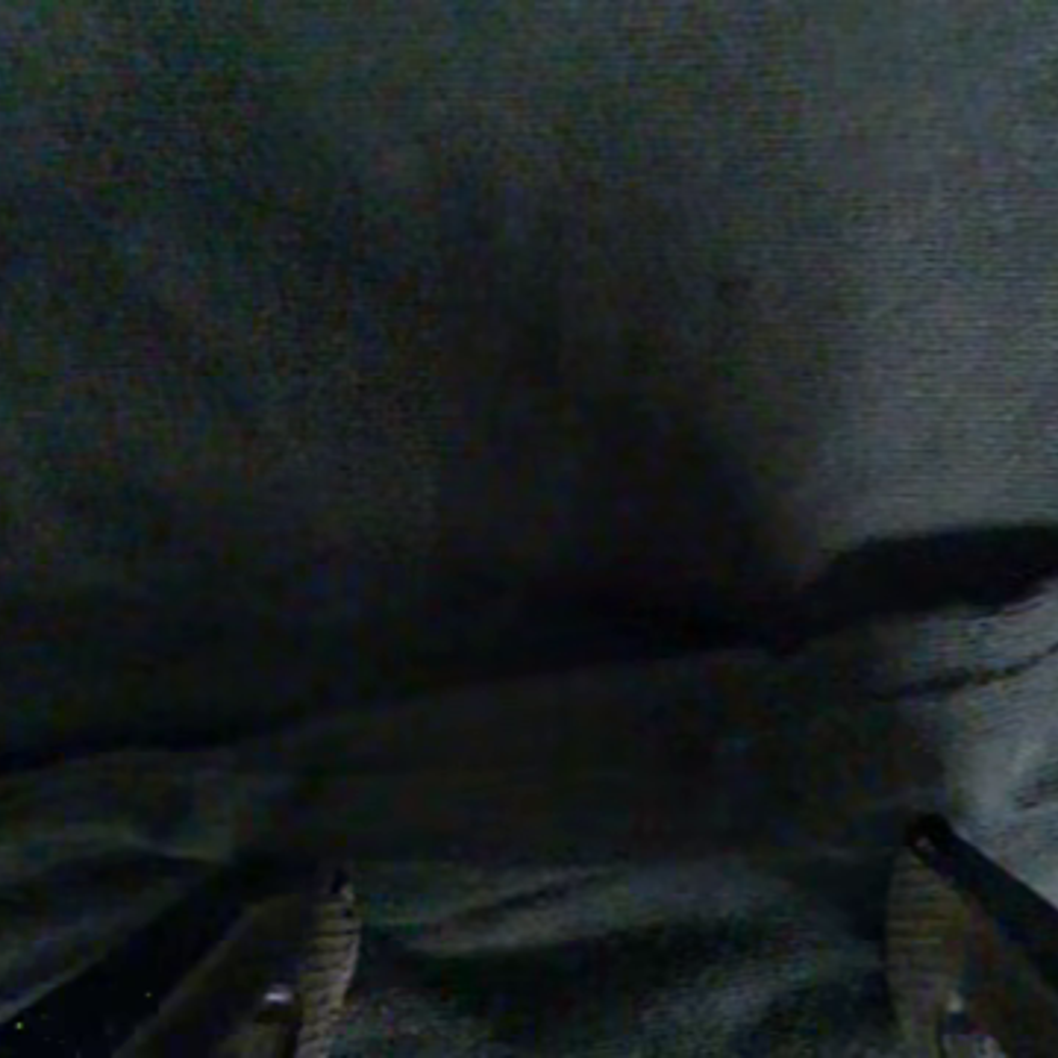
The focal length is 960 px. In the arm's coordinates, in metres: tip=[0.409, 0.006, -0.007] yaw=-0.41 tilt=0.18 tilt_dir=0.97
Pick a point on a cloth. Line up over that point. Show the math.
Cloth: pixel (574, 445)
Spot straight below the gripper: (617, 857)
Gap right in the picture ~ -0.004 m
Gap up in the picture ~ 0.043 m
Picture right, in the arm's axes = (cos(yaw), sin(yaw)) = (cos(-0.41), sin(-0.41)) = (0.917, -0.399)
Picture up, in the arm's axes = (-sin(yaw), cos(yaw)) = (0.399, 0.917)
Move = gap right * picture right + gap up * picture up = -0.004 * (0.917, -0.399) + 0.043 * (0.399, 0.917) = (0.013, 0.041) m
Goal = tip + move = (0.409, 0.006) + (0.013, 0.041) = (0.422, 0.047) m
Distance to move = sqrt(0.013**2 + 0.041**2) = 0.043 m
Lined up already (within 0.02 m)? 0.043 >= 0.02, so no
